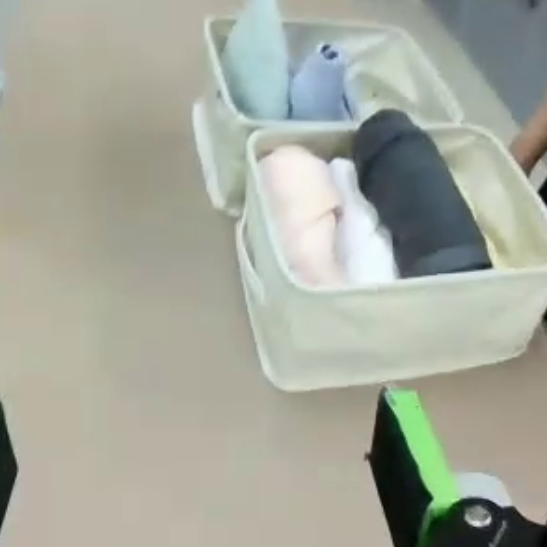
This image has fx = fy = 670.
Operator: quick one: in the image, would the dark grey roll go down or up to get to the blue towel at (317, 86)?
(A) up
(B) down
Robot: (A) up
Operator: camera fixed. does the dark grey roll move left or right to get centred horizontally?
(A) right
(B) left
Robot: (B) left
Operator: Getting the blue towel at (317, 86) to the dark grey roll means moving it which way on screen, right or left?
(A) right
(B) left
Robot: (A) right
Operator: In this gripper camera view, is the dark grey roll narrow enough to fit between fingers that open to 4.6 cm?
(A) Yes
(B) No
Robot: (B) No
